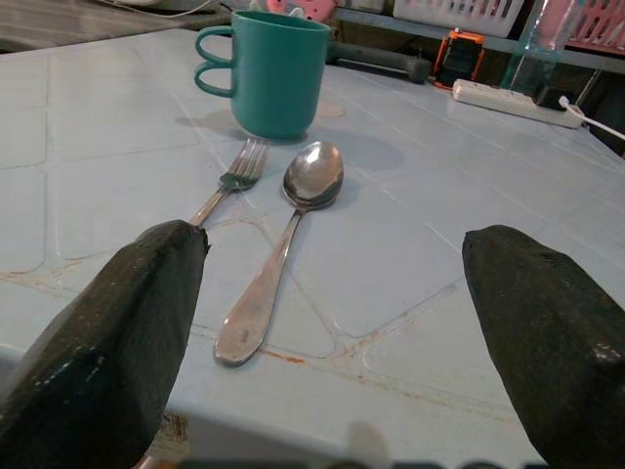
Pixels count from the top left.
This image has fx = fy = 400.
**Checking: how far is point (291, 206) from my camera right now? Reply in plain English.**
The distance from the camera to point (291, 206) is 25.6 centimetres.

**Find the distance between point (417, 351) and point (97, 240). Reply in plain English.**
Point (417, 351) and point (97, 240) sit about 16.4 centimetres from each other.

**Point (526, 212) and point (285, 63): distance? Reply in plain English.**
From point (526, 212) to point (285, 63) it is 21.9 centimetres.

